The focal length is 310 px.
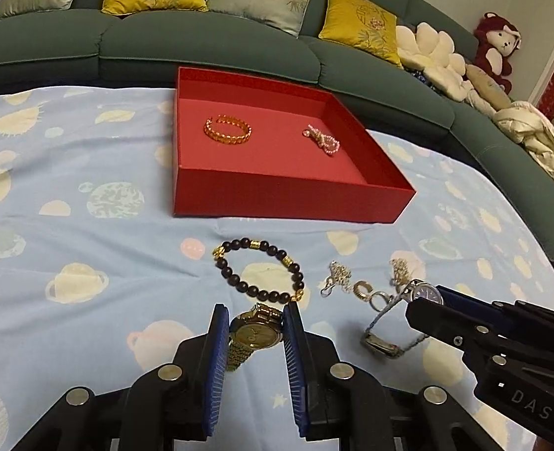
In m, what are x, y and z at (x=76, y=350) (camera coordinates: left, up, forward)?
(0.118, -0.074, 0.143)

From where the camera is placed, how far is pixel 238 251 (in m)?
0.240

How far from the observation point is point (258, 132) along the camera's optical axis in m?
0.383

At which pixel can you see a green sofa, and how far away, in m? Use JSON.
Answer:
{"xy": [207, 38], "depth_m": 0.790}

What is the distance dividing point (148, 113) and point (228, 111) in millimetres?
113

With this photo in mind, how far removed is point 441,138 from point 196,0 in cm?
117.4

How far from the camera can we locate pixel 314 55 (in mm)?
935

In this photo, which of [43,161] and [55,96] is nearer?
[43,161]

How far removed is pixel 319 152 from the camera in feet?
1.302

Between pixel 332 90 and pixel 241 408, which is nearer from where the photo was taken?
pixel 241 408

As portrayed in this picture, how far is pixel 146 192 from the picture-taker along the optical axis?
0.253m

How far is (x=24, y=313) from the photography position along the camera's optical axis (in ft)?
0.451

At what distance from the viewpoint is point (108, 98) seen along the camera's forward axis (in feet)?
1.127

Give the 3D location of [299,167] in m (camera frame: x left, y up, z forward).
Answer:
(-0.027, 0.068, 0.355)

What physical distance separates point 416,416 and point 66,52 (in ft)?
3.377

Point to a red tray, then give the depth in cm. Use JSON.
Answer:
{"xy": [291, 197], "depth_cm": 26.2}

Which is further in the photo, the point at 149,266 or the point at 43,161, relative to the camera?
the point at 43,161

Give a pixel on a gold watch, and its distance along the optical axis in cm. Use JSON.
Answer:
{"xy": [254, 333], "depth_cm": 12.2}

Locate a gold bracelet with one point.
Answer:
(229, 129)

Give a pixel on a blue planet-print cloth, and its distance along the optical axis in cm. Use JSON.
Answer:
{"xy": [9, 252], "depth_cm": 15.2}

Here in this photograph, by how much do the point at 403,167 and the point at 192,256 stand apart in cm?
37.4

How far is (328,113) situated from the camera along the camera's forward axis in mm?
458
